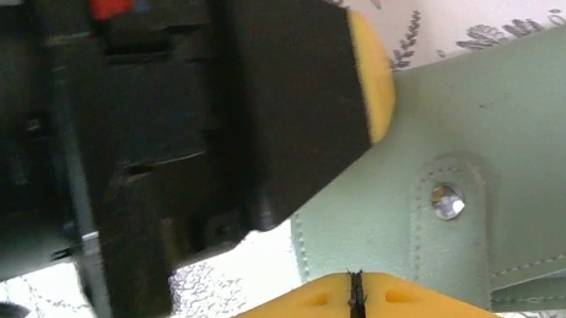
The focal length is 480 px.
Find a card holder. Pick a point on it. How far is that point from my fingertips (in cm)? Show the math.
Where the fingertips would meet: pixel (357, 295), depth ≈ 9.3 cm
Card holder: pixel (526, 128), depth ≈ 13.9 cm
Forward = object depth - fingertip depth = 13.9 - 9.3 = 4.6 cm
Right of the fingertips ≈ 5.0 cm
Down from the fingertips ≈ -3.1 cm
Distance = √(forward² + right² + down²) = √(4.6² + 5.0² + (-3.1)²) = 7.5 cm
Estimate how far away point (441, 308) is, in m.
0.075
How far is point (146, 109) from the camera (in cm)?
7.3
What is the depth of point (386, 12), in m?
0.177
